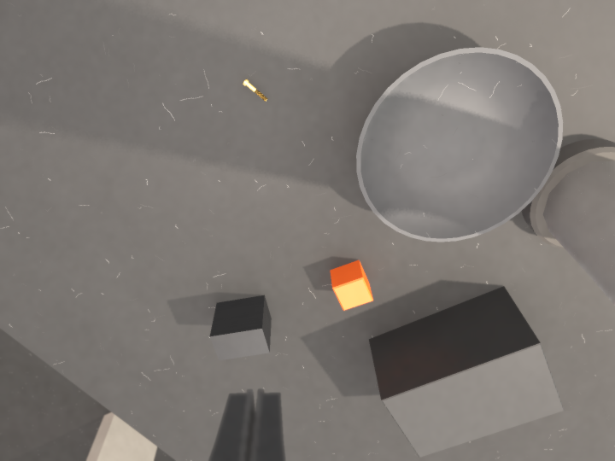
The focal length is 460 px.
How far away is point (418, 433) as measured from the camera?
0.414 m

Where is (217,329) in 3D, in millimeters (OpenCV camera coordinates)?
(-76, 84, 391)

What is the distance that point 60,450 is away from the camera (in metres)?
1.841

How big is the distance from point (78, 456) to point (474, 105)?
2.109 m

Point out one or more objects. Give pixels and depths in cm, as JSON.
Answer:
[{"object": "bolt", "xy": [254, 90], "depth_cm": 32.1}, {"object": "cube", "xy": [351, 285], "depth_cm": 38.3}, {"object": "bowl", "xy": [459, 144], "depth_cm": 34.7}, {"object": "box", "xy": [464, 373], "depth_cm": 37.5}, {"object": "block", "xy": [241, 328], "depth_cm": 38.7}]

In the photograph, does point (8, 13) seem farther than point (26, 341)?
No

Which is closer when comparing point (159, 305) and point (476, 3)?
point (476, 3)

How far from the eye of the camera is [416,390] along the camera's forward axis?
1.260ft

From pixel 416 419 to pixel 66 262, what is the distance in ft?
1.089

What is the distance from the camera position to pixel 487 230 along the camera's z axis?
0.351 metres

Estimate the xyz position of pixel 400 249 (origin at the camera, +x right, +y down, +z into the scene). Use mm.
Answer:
(80, 17, 399)

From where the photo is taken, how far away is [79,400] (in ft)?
5.559

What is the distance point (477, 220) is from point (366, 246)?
9.2 centimetres

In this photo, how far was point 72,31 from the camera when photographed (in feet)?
0.989

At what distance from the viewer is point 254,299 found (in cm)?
41.7

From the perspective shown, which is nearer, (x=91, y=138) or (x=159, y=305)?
(x=91, y=138)

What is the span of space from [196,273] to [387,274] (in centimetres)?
16.9

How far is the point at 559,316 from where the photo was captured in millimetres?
445
